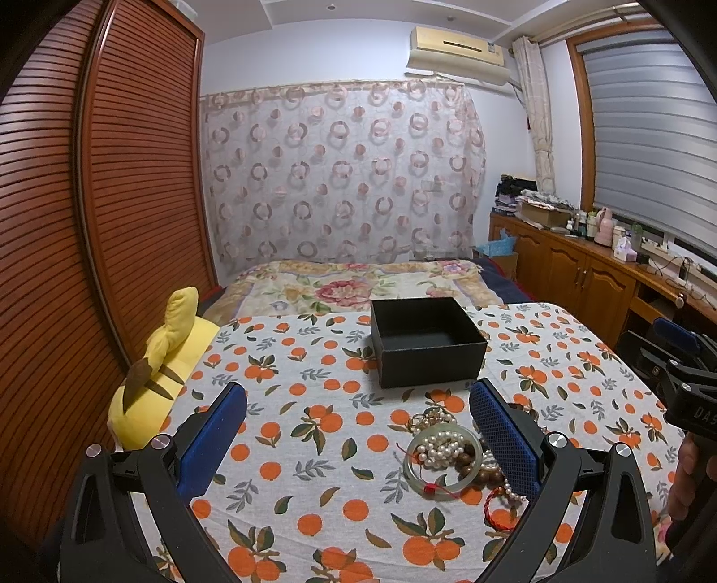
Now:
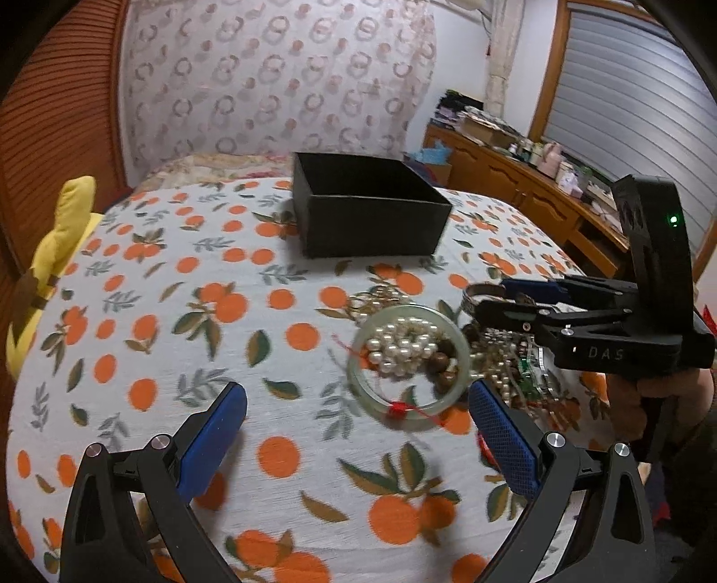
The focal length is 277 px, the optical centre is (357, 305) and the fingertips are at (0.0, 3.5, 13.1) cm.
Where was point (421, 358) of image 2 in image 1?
[452, 457]
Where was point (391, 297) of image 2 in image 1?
[438, 417]
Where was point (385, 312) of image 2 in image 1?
[430, 429]
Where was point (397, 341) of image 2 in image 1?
[437, 446]
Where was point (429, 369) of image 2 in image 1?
[457, 464]
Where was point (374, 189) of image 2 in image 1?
[435, 323]
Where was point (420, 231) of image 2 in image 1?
[465, 364]
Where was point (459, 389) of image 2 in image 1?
[472, 475]
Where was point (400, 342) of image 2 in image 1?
[438, 447]
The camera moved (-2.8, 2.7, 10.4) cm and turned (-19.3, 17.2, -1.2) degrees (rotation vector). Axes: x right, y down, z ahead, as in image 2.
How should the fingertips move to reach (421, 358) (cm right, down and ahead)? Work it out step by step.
Match in image 1: (452, 457)
Lens distortion: too large to triangulate
Estimated depth ≈ 16.7 cm
Right of the camera ≈ 4.0 cm
Down from the camera ≈ 3.3 cm
From the fingertips = (right, down, depth) − fingertips = (4.0, 3.3, 16.7) − (0.0, 3.5, 13.1) = (4.0, -0.2, 3.6) cm
If I closed now, would that point be between the fingertips? no
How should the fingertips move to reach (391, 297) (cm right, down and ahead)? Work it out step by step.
Match in image 1: (438, 417)
Lens distortion: too large to triangulate
Estimated depth ≈ 20.9 cm
Right of the camera = (x − centre x) × depth ÷ focal length = (391 − 357) × 20.9 ÷ 277 = 2.6 cm
Down from the camera = (y − centre y) × depth ÷ focal length = (297 − 305) × 20.9 ÷ 277 = -0.6 cm
From the fingertips = (right, down, depth) − fingertips = (2.6, -0.6, 20.9) − (0.0, 3.5, 13.1) = (2.6, -4.1, 7.8) cm
If I closed now, would that point be between the fingertips? no
